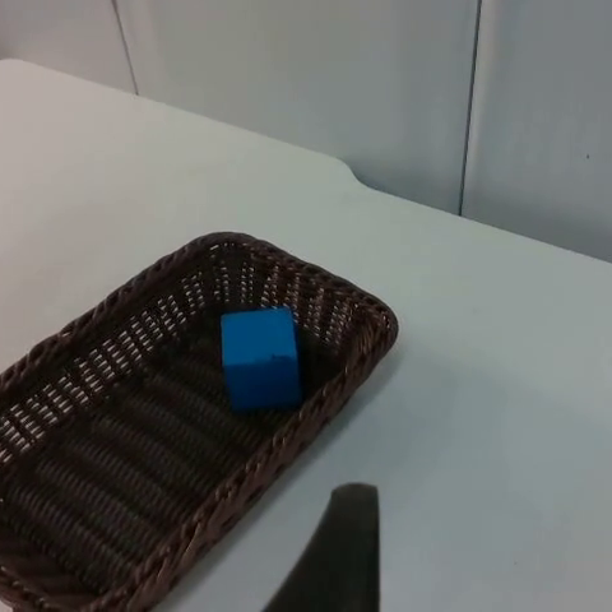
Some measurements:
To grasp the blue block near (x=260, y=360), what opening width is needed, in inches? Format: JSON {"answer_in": 1.9}
